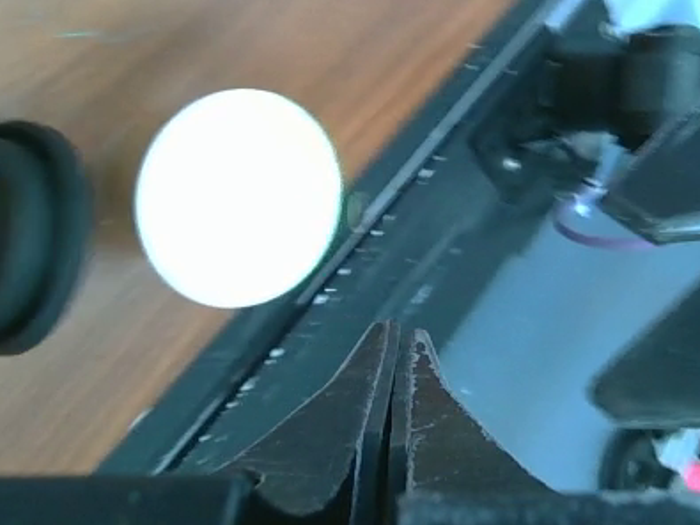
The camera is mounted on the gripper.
please estimate depth for pixel (254, 382)
Tell me briefly.
Approximately 42.0 cm.
When you look at this picture and think about how far things are from the camera, which would you say is nearer, pixel (677, 417) or pixel (580, 34)? Tell me briefly.
Going with pixel (677, 417).
Say how far pixel (606, 82) is from pixel (254, 382). Answer in a sentence.
I get 31.1 cm.
